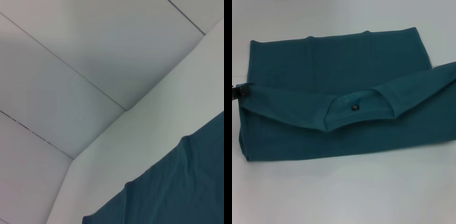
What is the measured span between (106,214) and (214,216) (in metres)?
0.346

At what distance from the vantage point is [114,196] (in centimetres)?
71.6

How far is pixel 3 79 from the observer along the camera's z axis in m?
1.145

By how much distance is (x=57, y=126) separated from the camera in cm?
122.1

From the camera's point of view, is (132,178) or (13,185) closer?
(132,178)

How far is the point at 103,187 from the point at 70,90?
444 mm

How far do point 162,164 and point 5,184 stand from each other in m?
0.706

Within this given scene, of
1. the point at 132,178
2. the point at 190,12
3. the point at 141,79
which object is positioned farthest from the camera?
the point at 141,79

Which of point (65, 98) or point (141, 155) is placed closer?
point (141, 155)

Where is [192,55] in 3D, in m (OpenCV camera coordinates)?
(0.245, -0.171, 0.860)

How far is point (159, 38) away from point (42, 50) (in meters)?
0.424

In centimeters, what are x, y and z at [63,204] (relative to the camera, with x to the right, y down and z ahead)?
(-17.3, 33.4, 102.8)

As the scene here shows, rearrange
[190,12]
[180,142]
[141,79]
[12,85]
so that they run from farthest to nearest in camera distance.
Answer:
[12,85], [141,79], [190,12], [180,142]

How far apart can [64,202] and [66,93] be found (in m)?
0.408

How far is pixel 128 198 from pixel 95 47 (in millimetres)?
544

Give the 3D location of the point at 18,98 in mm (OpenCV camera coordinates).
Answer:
(-385, -55, 1183)

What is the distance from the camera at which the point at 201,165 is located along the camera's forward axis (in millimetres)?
490

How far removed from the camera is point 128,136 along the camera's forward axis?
896 mm

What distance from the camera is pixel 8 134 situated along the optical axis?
119.8 cm

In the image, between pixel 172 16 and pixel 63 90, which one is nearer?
pixel 172 16

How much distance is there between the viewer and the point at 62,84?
1.094 meters

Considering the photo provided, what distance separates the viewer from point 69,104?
114.0 centimetres

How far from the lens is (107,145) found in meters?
1.020
